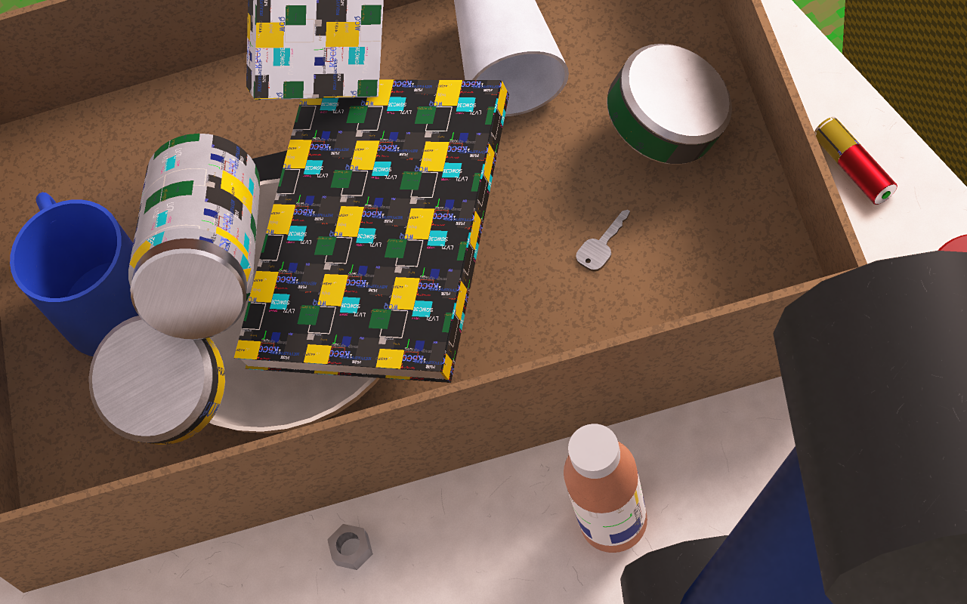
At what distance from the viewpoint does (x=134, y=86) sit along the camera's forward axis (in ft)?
4.31

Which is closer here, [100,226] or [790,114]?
[790,114]

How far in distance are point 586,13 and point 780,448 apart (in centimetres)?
38.7

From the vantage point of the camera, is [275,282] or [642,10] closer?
[275,282]

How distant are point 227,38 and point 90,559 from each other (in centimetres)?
42.7

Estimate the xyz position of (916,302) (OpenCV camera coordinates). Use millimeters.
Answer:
(155, 0, 588)

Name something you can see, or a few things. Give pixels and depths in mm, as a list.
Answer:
- can (668, 104): 1145 mm
- battery (855, 161): 1159 mm

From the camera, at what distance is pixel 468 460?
44.02 inches

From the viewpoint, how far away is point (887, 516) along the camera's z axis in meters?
0.56

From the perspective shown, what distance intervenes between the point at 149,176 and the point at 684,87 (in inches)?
14.78

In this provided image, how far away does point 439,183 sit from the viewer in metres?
1.11

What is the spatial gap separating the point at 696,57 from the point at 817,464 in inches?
24.62

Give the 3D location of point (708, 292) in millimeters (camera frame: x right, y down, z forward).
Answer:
(158, -7, 1151)

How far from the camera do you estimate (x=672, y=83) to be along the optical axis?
115.6 cm

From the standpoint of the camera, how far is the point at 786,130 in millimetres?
1125

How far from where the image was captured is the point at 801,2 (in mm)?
2361

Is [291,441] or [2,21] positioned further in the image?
[2,21]

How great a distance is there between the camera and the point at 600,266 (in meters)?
1.17
